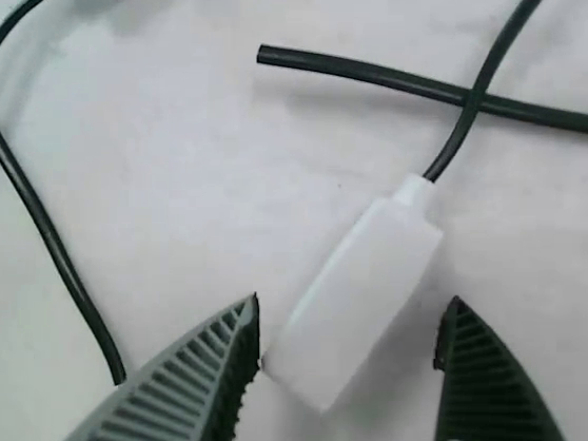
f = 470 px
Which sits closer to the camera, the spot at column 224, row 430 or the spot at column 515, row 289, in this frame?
the spot at column 224, row 430
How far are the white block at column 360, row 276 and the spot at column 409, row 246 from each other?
roughly 0.015 metres
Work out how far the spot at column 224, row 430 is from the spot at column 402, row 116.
roughly 0.096 metres
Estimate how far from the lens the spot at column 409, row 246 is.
roughly 0.127 metres
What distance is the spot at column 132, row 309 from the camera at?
roughly 0.184 metres
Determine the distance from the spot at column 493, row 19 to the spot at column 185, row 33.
roughly 0.098 metres
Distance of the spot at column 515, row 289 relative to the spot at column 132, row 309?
roughly 0.135 metres
